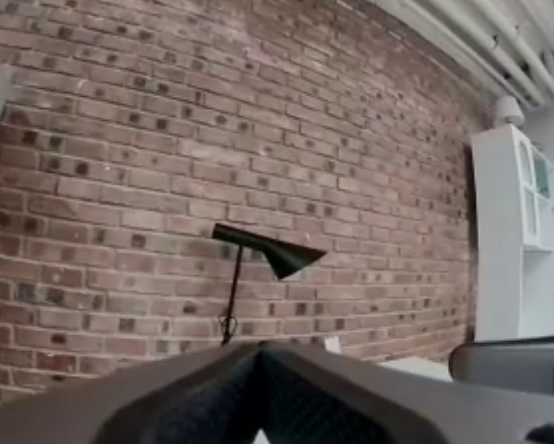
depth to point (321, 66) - 112.0 cm
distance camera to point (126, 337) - 71.8 cm
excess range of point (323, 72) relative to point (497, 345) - 98.6 cm
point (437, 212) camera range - 141.8 cm
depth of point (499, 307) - 134.6 cm
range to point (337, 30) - 119.3 cm
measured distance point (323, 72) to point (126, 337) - 115.7 cm
